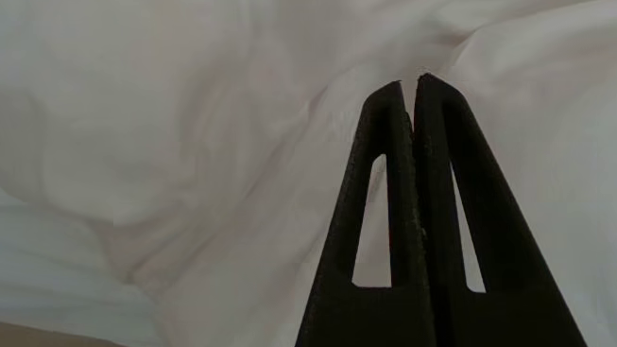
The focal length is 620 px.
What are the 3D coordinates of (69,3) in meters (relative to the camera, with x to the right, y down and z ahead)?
(-0.081, -0.058, 0.212)

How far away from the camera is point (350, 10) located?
0.645 feet

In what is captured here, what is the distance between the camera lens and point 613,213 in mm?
171

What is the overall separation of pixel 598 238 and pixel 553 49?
59 millimetres

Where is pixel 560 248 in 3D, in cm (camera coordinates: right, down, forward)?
(7.4, 2.2, 17.5)

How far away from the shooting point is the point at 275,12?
0.697ft

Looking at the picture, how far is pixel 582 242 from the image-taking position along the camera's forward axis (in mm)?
173

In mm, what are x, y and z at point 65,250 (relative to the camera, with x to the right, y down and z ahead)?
(-129, 40, 345)

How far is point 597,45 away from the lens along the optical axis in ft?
0.608

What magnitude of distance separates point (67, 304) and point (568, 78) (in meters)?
0.308

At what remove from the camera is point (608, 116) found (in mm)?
172

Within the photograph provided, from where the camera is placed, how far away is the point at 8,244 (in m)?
0.341

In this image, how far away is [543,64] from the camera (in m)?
0.182

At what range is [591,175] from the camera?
0.559 feet

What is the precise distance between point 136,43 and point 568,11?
144mm
